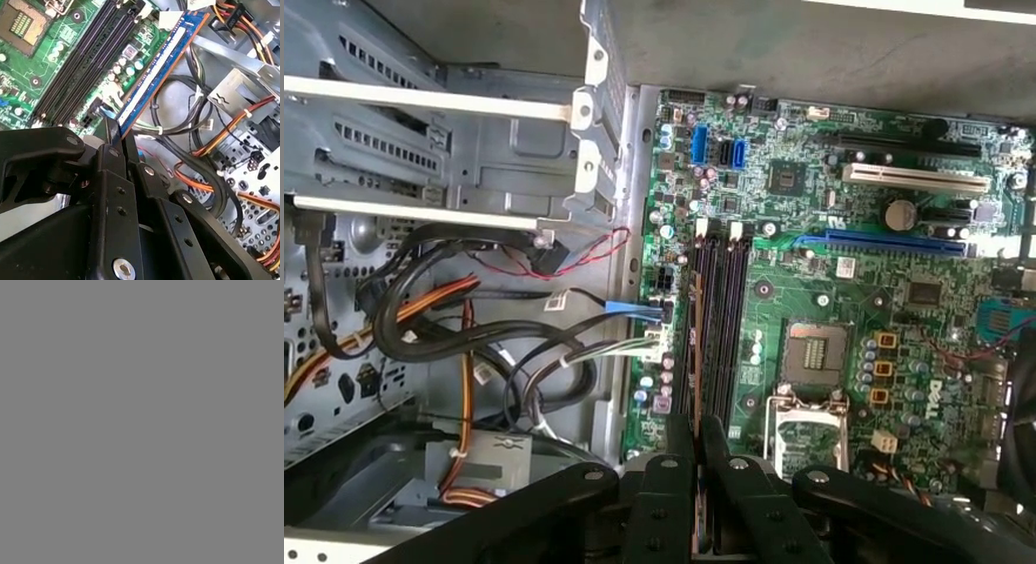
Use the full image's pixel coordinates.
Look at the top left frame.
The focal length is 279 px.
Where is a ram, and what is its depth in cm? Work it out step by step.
Location: (159, 72)
Edge pixels: (120, 128), (197, 13)
Span in pixels = sqrt((197 - 120)^2 + (128 - 13)^2) = 138 px
True span ≈ 7.3 cm
Depth = focal length * true span / span in pixels = 279 * 7.3 / 138 = 14.8 cm
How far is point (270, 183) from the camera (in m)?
0.265
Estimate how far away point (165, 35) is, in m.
0.264
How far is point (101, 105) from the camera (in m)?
0.277
